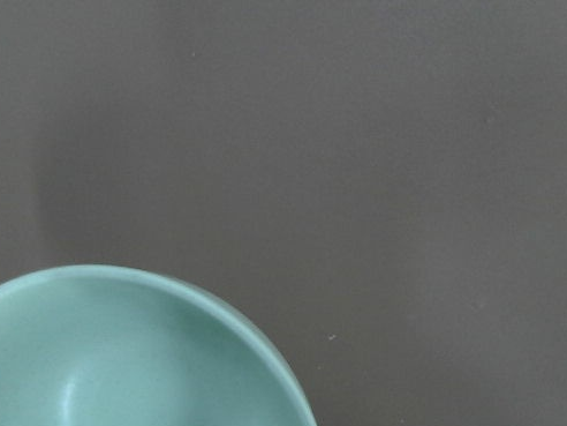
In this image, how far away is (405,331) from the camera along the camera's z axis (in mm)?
283

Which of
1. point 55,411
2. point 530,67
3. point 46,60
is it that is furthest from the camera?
point 46,60

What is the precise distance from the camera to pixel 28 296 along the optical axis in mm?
199

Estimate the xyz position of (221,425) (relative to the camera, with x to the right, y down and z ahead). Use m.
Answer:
(-0.024, 0.084, 0.211)

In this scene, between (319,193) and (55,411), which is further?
(319,193)

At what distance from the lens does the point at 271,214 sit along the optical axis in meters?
0.291

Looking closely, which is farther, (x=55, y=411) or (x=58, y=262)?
(x=58, y=262)

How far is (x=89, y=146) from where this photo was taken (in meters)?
0.307

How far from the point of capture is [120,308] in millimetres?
206

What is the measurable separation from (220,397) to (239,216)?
0.358 feet

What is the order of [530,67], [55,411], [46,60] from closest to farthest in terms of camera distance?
1. [55,411]
2. [530,67]
3. [46,60]

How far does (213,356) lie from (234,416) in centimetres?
2.5

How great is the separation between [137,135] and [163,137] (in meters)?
0.015

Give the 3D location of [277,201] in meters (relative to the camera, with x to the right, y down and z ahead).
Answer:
(-0.003, -0.006, 0.290)

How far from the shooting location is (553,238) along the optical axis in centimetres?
26.7

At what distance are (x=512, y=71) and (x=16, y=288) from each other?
24.4cm

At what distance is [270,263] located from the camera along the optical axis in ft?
0.961

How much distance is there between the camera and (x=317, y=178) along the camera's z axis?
286 millimetres

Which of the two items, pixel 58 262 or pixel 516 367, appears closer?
pixel 516 367

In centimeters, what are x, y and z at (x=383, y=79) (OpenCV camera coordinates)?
(5.2, -6.9, 27.6)

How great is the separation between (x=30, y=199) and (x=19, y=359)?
0.138 meters

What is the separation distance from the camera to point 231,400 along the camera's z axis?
0.696ft
